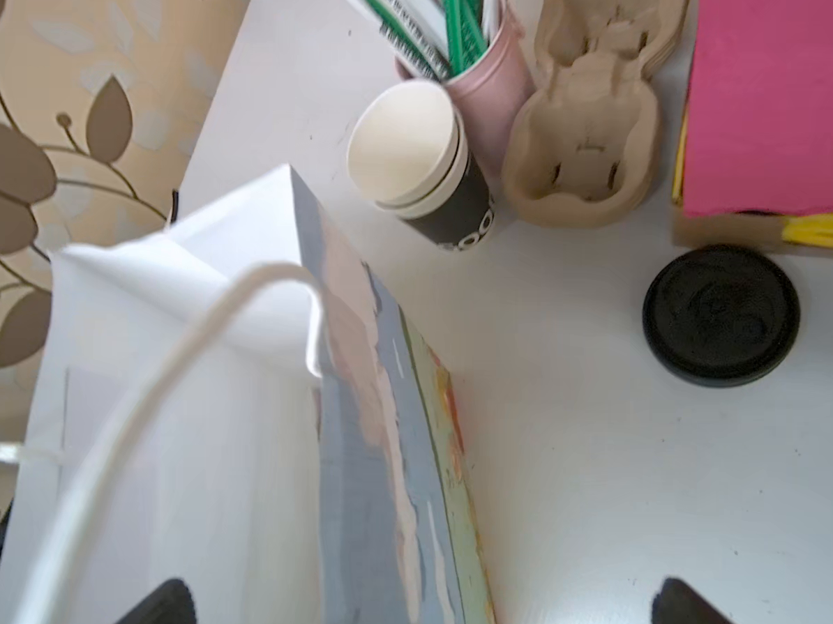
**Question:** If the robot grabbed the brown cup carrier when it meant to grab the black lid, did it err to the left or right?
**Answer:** left

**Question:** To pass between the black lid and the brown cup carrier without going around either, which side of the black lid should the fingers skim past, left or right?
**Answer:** left

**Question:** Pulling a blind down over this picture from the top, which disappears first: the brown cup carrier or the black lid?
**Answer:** the brown cup carrier

